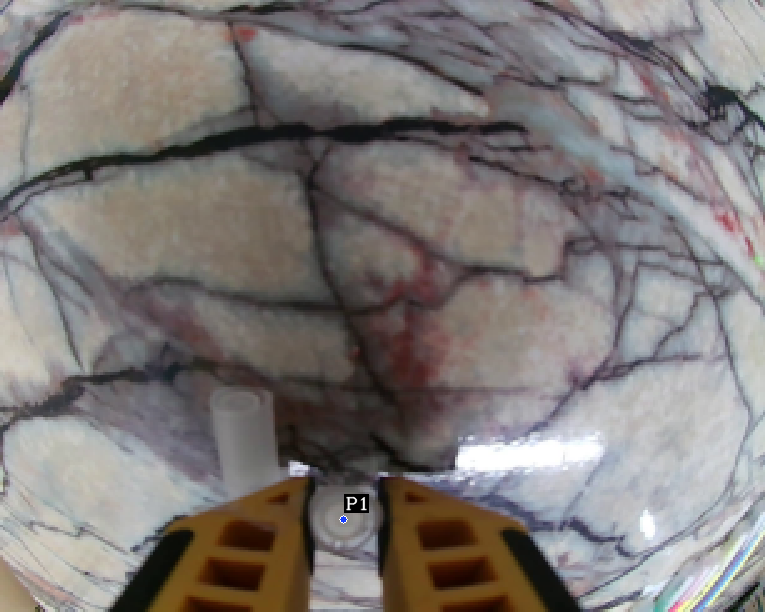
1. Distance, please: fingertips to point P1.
22 millimeters.
